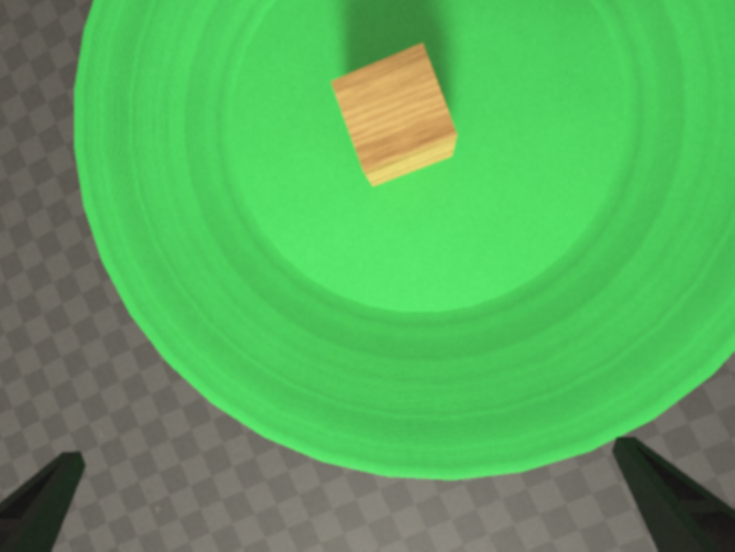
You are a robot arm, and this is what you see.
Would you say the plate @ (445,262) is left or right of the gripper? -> Right.
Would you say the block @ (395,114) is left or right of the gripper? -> Right.
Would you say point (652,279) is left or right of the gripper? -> Right.
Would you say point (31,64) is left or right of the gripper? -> Left.
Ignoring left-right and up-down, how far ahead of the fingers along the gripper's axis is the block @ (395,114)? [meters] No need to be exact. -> Roughly 0.10 m.
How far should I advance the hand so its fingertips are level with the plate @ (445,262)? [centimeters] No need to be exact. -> Roughly 10 cm.
